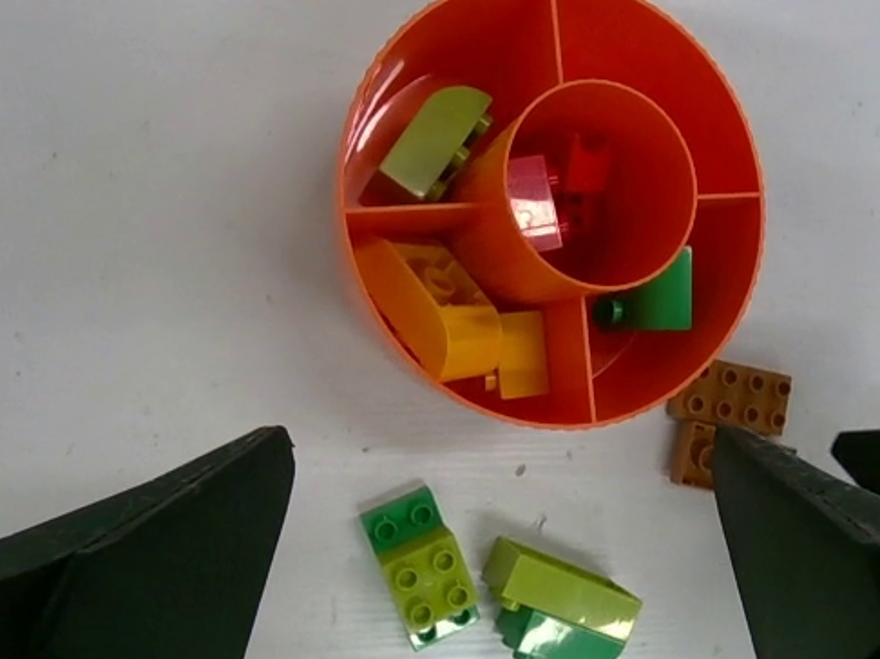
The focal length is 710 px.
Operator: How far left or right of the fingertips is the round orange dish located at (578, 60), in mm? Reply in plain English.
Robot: Roughly 27 millimetres to the right for the round orange dish located at (578, 60).
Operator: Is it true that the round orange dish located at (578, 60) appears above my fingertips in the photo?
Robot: Yes.
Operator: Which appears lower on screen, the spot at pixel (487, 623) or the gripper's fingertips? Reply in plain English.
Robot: In the photo, the spot at pixel (487, 623) appears lower than the gripper's fingertips.
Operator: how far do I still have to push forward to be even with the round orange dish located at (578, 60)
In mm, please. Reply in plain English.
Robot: Approximately 182 millimetres.
